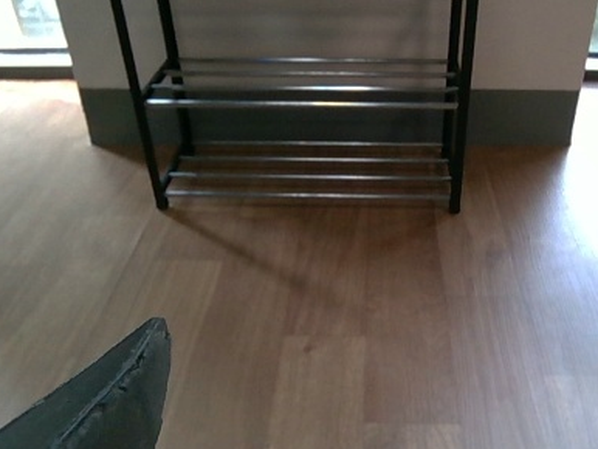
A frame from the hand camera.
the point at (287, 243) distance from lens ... 976 millimetres
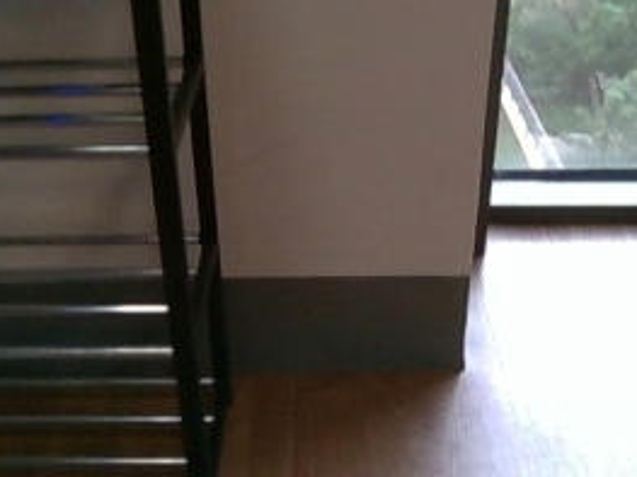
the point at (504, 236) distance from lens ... 1255 millimetres
